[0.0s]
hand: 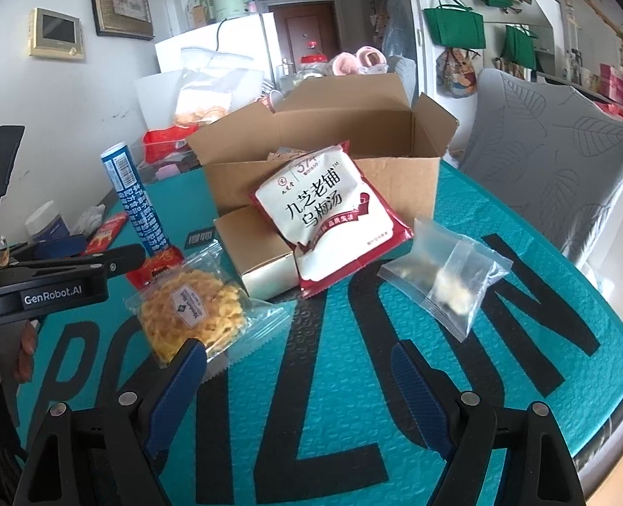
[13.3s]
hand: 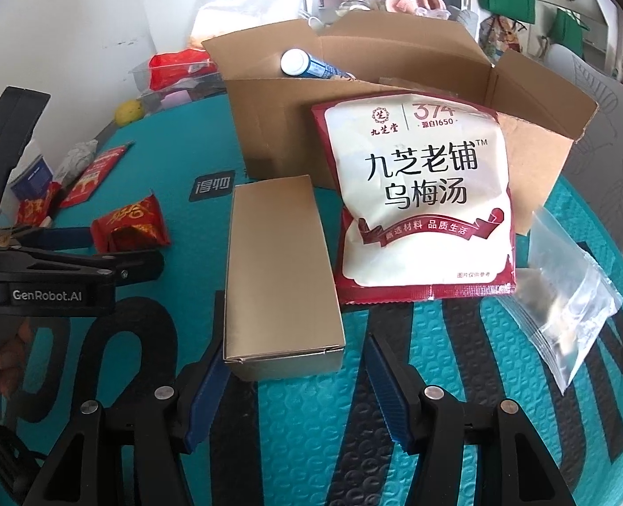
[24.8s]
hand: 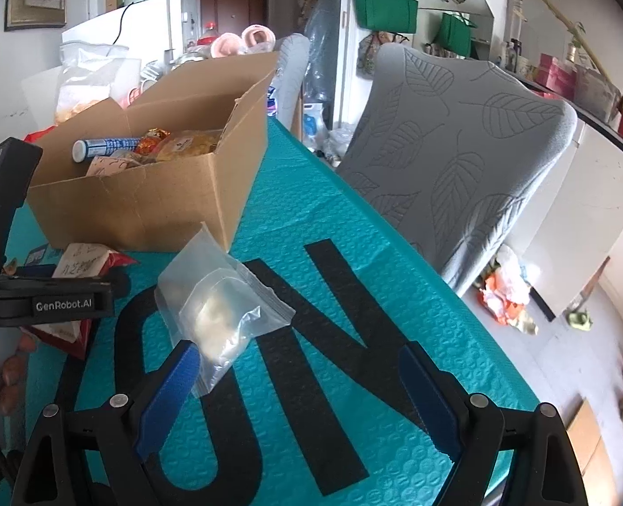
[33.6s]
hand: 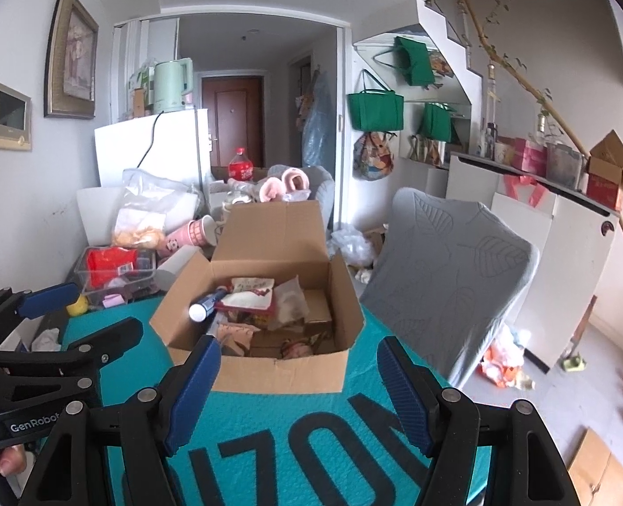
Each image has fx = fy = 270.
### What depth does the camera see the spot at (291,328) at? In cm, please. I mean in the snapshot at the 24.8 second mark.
17.1

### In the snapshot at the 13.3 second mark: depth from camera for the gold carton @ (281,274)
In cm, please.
11.3

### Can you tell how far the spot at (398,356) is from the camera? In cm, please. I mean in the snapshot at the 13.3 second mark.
12.1

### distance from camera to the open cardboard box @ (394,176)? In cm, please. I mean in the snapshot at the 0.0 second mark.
22.3

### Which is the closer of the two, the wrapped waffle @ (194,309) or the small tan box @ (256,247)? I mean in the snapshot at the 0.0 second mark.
wrapped waffle

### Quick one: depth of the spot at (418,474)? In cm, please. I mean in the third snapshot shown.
9.6

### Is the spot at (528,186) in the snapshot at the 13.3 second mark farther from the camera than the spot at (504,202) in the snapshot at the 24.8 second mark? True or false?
false

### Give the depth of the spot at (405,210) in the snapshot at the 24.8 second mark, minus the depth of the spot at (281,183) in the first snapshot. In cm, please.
21.7

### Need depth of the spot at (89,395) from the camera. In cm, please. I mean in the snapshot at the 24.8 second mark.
11.6

